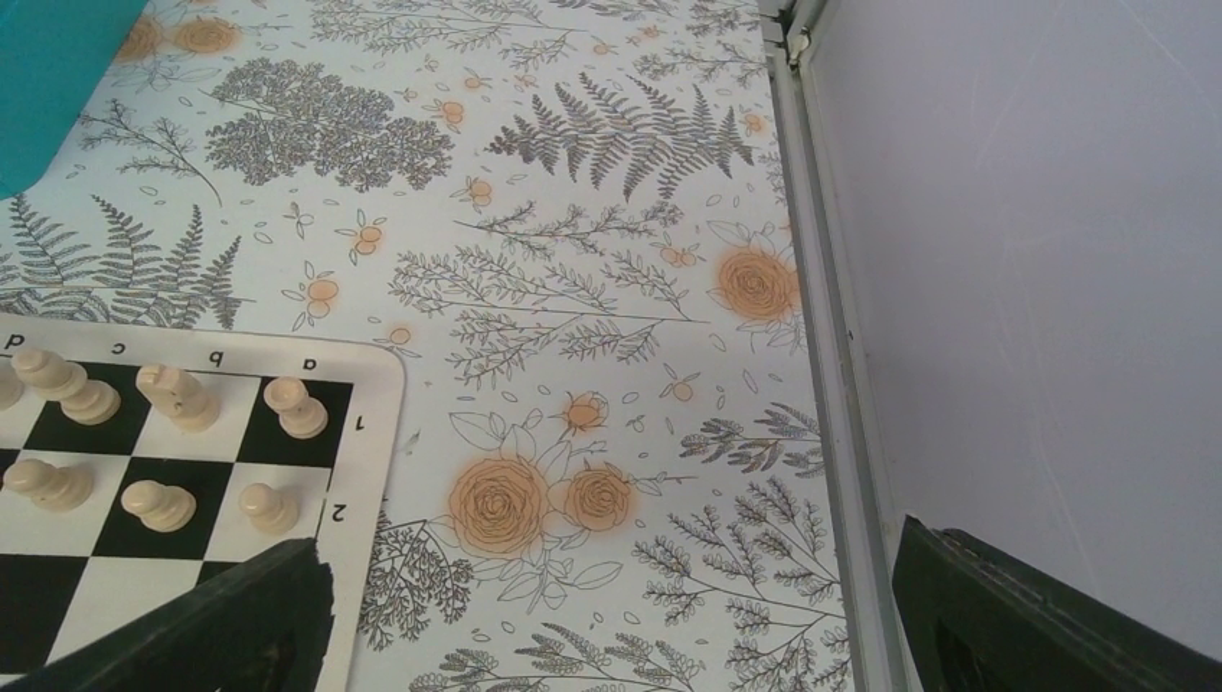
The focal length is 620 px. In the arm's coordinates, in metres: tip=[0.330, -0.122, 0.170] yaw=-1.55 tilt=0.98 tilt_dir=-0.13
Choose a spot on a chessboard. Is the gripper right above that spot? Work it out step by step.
Chessboard: pixel (91, 568)
Spot straight below the gripper: (540, 649)
Offset right in the picture ≈ -0.160 m
Offset up in the picture ≈ 0.021 m
Picture right, in the arm's axes = (cos(yaw), sin(yaw)) = (cos(-1.55), sin(-1.55)) = (0.021, -1.000)
Picture up, in the arm's axes = (-sin(yaw), cos(yaw)) = (1.000, 0.021)
Move = offset right · picture right + offset up · picture up = -0.160 · (0.021, -1.000) + 0.021 · (1.000, 0.021) = (0.018, 0.160) m
Target = tip + move = (0.330, -0.122) + (0.018, 0.160) = (0.348, 0.038) m
Distance to move = √(0.018² + 0.160²) = 0.161 m
Lined up (within 0.02 m)? 0.161 ≥ 0.02, so no
